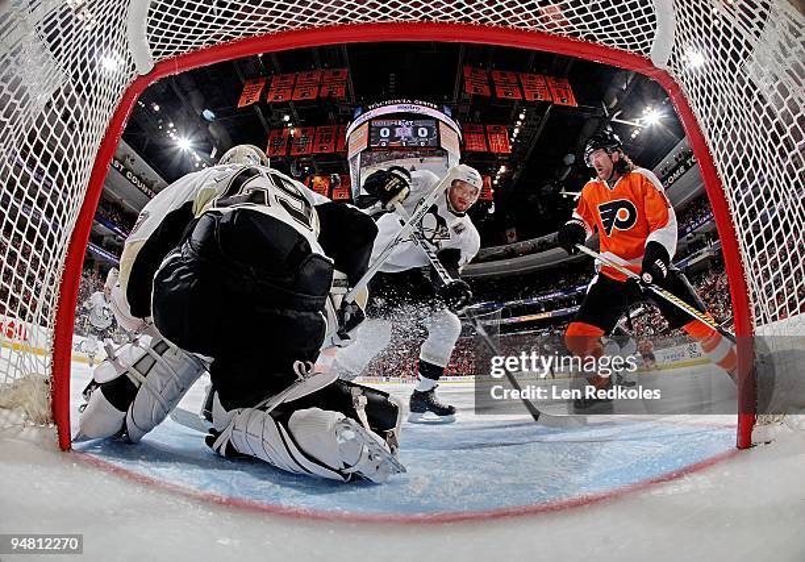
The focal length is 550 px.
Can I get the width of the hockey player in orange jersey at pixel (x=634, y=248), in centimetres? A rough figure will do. 69 centimetres
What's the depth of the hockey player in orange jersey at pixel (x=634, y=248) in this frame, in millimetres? 3649 millimetres
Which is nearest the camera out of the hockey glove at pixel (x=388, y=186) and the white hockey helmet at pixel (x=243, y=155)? the white hockey helmet
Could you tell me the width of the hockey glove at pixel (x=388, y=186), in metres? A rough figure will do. 0.21 metres
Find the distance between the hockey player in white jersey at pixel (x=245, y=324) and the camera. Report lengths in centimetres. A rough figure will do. 175 centimetres
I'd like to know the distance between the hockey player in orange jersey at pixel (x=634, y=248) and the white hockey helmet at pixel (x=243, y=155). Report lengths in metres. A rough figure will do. 2.59 metres
